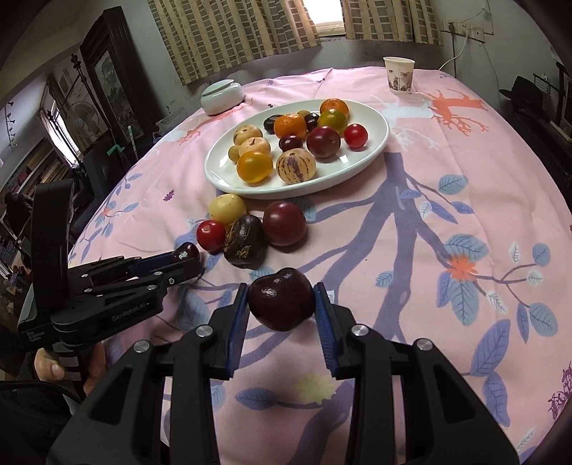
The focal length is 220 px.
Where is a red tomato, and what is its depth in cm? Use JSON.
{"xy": [211, 233], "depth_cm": 19.8}
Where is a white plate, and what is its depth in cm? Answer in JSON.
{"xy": [378, 123], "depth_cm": 24.8}
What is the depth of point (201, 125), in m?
0.547
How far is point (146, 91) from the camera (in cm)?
119.5
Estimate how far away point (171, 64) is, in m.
1.061
